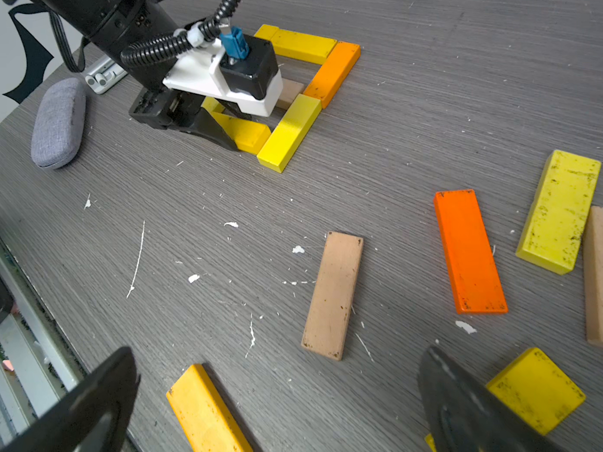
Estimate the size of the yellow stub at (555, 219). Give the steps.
Real span ≈ 9.0 cm
Edges: (542, 267), (575, 155)
Span in pixels = sqrt((575 - 542)^2 + (267 - 155)^2) = 117 px
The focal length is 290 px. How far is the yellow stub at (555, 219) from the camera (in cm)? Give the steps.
Distance from the camera = focal length * real span / span in pixels = 290 * 9.0 / 117 = 22.3 cm
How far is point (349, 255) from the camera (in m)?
0.241
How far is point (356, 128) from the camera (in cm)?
30.9
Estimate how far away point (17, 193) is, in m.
0.434
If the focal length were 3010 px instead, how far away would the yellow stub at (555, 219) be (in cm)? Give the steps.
Distance from the camera = focal length * real span / span in pixels = 3010 * 9.0 / 117 = 231.5 cm
